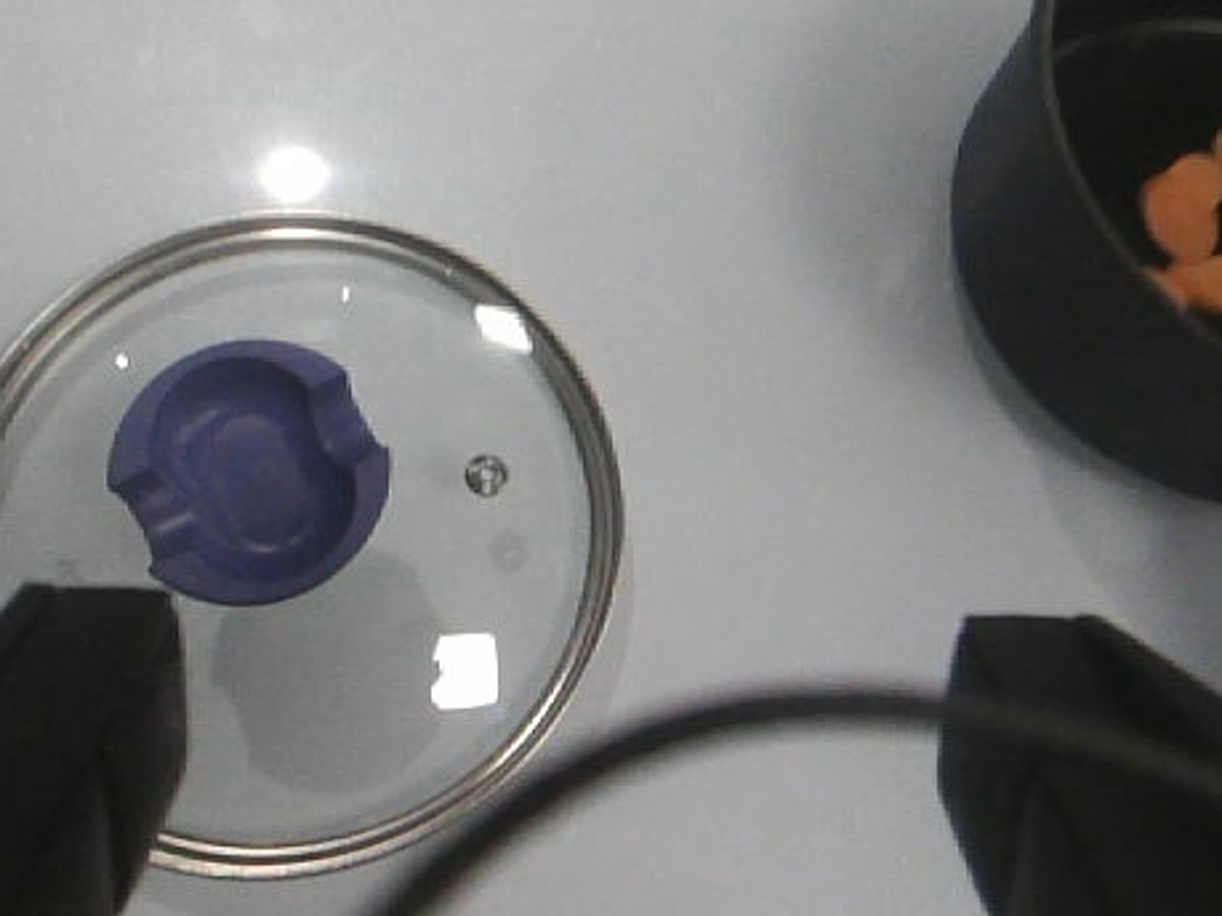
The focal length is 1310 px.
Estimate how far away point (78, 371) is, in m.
0.35
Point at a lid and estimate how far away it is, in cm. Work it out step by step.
Pixel: (395, 605)
Edges: (55, 304), (522, 759)
Apparent size = √((522 - 55)² + (759 - 304)²) = 652 px
True size ≈ 17.3 cm
Depth = focal length × true size / apparent size = 1310 × 17.3 / 652 = 34.8 cm
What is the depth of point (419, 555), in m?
0.34
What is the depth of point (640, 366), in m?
0.36
